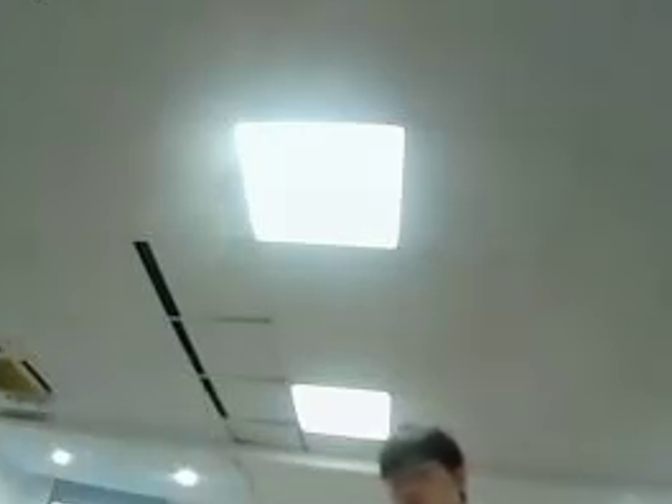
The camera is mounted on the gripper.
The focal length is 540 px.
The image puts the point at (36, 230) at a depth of 2.4 metres.
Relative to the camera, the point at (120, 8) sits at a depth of 1.6 metres.
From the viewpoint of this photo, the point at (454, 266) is 2.3 metres away.
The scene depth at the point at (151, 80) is 1.8 metres.
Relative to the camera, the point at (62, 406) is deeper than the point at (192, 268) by 1.3 metres.
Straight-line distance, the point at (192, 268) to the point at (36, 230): 0.8 metres.
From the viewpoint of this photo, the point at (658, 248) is 2.0 metres away.
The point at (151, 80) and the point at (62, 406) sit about 3.1 metres from each other.
